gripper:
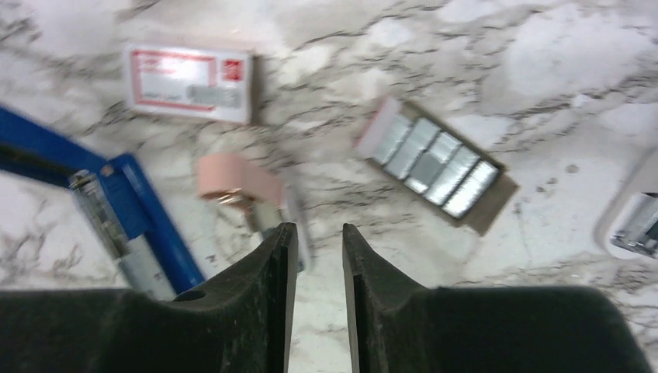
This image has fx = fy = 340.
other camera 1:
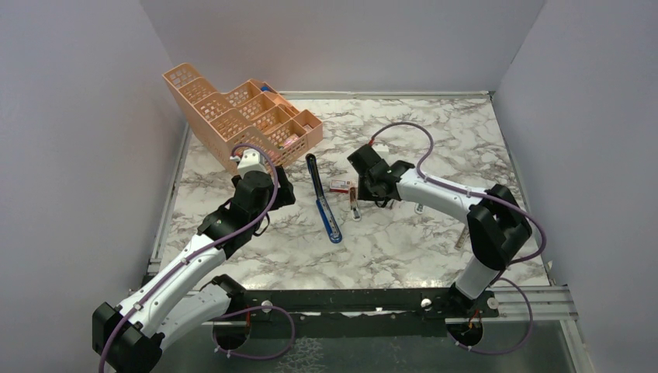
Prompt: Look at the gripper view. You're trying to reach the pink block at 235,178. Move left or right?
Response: left

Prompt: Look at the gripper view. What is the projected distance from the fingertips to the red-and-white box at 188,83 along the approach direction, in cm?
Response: about 7.3 centimetres

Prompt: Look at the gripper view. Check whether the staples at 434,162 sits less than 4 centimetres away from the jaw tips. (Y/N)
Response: N

